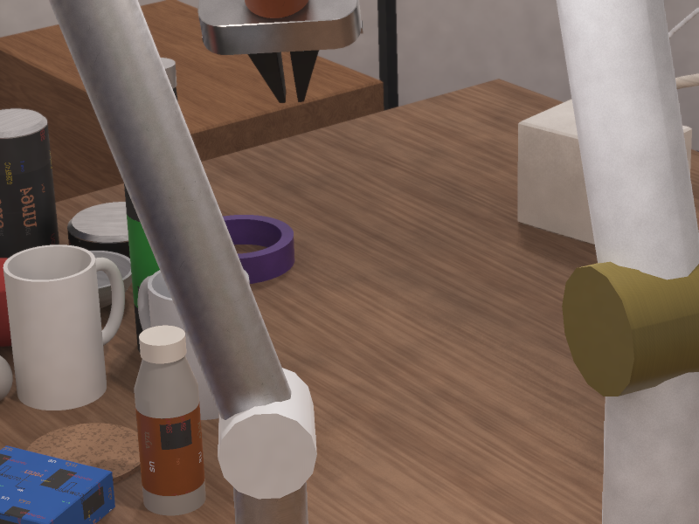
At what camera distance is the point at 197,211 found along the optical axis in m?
1.091

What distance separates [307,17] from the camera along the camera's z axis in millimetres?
1450

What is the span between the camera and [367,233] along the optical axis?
1.736 m

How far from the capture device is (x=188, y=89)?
343.6 cm

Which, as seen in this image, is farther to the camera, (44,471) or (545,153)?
(545,153)

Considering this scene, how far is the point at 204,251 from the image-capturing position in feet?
3.601

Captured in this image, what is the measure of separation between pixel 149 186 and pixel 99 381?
410 mm

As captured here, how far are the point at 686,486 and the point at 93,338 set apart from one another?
19.81 inches

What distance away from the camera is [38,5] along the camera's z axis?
465.8cm

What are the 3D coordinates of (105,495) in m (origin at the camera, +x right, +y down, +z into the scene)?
(-0.162, 0.155, 1.304)

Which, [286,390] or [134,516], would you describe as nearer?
[286,390]

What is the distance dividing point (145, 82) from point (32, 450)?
415mm

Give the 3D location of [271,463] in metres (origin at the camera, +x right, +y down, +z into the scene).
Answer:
(-0.045, 0.117, 1.142)

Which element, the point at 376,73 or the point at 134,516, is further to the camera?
the point at 376,73

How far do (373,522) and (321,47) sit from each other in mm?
378

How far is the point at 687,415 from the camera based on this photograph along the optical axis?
3.620 feet

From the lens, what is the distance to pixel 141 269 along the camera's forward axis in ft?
4.898
